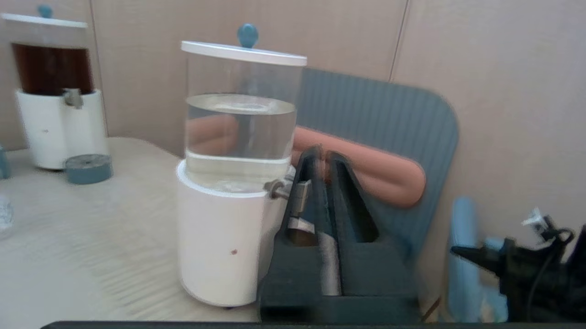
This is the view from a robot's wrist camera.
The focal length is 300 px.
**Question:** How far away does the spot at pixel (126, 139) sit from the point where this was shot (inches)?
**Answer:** about 52.4 inches

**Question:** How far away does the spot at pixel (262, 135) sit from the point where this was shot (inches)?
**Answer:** about 18.2 inches

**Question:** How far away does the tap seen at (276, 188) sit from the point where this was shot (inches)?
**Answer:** about 19.6 inches

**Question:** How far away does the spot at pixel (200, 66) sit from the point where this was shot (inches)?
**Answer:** about 16.8 inches

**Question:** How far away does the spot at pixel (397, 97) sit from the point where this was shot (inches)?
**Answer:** about 48.7 inches

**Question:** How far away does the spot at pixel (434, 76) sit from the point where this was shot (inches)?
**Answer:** about 45.1 inches

